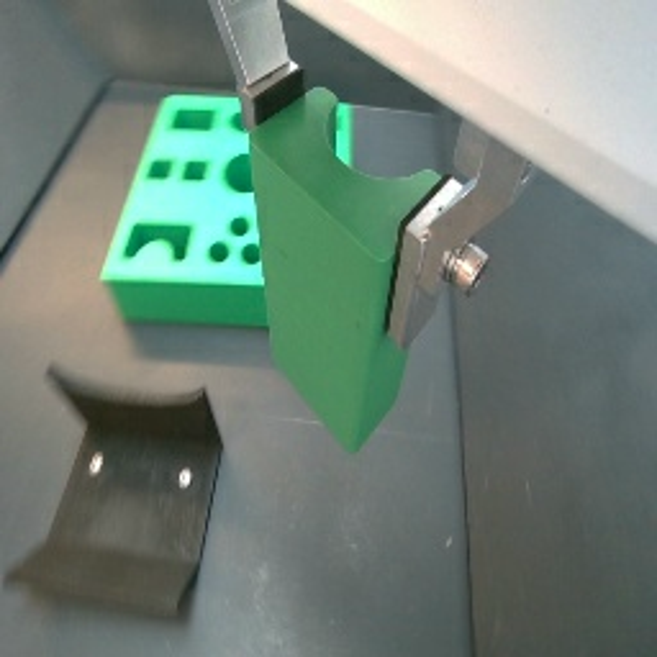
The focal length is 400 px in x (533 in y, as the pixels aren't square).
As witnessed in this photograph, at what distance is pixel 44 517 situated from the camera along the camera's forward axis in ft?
1.04

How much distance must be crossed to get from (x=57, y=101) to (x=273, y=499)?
0.50 metres

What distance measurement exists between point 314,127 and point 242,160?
0.34 m

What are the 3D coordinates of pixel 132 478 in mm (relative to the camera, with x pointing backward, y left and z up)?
(-327, 155, -93)

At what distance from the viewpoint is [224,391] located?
0.37 m

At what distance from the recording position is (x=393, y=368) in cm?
16.6

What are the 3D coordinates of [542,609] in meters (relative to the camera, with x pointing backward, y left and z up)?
(-0.255, -0.143, -0.136)

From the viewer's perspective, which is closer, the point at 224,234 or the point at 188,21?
the point at 224,234

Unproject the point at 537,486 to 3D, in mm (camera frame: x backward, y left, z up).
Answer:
(-285, -156, -85)

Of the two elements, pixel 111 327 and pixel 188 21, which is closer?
pixel 111 327

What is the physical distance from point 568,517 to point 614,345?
97 millimetres

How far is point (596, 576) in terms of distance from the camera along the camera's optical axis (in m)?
0.24

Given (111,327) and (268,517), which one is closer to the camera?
(268,517)

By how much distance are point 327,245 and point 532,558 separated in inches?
9.66

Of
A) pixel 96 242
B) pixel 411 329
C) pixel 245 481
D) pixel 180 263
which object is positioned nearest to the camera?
pixel 411 329

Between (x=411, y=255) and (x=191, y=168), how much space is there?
0.40 m

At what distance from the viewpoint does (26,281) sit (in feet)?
1.40

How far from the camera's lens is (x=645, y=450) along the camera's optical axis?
244mm

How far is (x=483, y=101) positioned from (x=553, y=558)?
0.27 metres

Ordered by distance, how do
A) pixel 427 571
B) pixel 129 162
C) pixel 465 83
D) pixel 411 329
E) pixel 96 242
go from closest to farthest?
pixel 465 83
pixel 411 329
pixel 427 571
pixel 96 242
pixel 129 162

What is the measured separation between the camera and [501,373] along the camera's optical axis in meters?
0.34

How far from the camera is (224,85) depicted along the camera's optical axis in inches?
23.39

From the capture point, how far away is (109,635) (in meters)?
0.28
